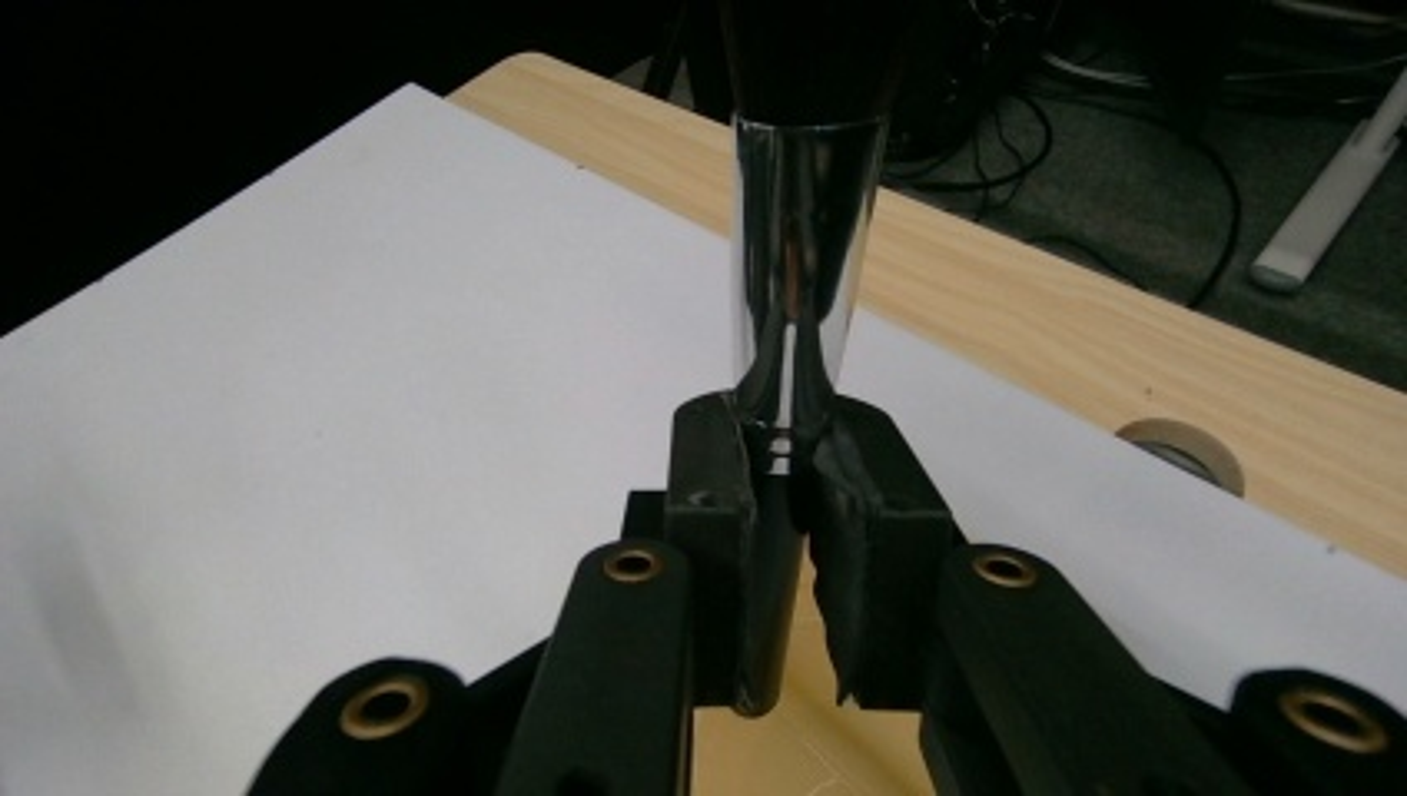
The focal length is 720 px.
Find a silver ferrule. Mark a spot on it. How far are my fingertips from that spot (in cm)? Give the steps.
Where the fingertips would meet: pixel (760, 440), depth ≈ 11.2 cm
Silver ferrule: pixel (808, 167), depth ≈ 7.2 cm
Ahead = object depth − fingertip depth = 7.2 − 11.2 = -4.0 cm
Right of the fingertips ≈ 0.2 cm
Down from the fingertips ≈ -3.0 cm
Distance = √(ahead² + right² + down²) = √((-4.0)² + 0.2² + (-3.0)²) = 5.0 cm
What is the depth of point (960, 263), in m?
0.37
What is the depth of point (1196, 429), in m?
0.29
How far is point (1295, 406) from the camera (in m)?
0.29
